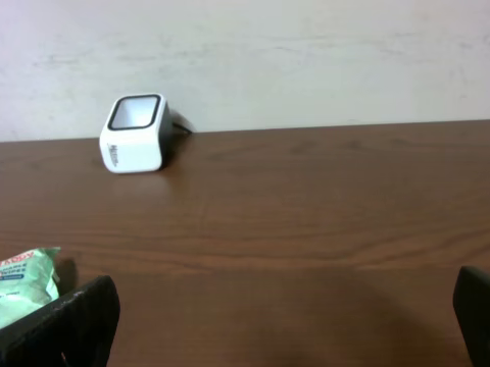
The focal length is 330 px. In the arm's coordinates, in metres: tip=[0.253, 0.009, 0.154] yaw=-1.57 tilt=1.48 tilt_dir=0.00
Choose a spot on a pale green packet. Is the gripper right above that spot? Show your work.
Pale green packet: pixel (1, 292)
Where the gripper would land: below the image
Gap right in the image: about -0.241 m
Gap up in the image: about 0.126 m
Image right, in the arm's axes = (cos(yaw), sin(yaw)) = (cos(-1.57), sin(-1.57)) = (0.001, -1.000)
Image up, in the arm's axes = (-sin(yaw), cos(yaw)) = (1.000, 0.001)
Move = gap right * image right + gap up * image up = -0.241 * (0.001, -1.000) + 0.126 * (1.000, 0.001) = (0.126, 0.241) m
Goal = tip + move = (0.253, 0.009) + (0.126, 0.241) = (0.379, 0.250) m
Length of the move = sqrt(0.126^2 + 0.241^2) = 0.272 m
Lined up (within 0.02 m)? 0.272 >= 0.02, so no
